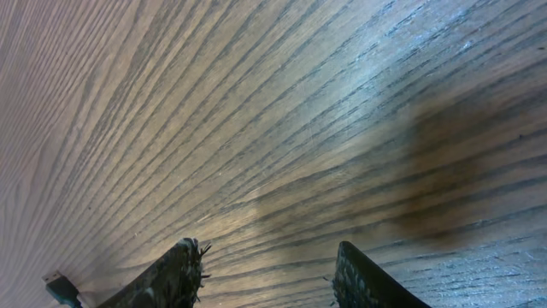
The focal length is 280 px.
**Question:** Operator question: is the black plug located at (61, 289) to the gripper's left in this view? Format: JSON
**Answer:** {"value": true}

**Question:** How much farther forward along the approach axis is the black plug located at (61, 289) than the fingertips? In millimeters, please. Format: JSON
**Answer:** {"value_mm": 104}

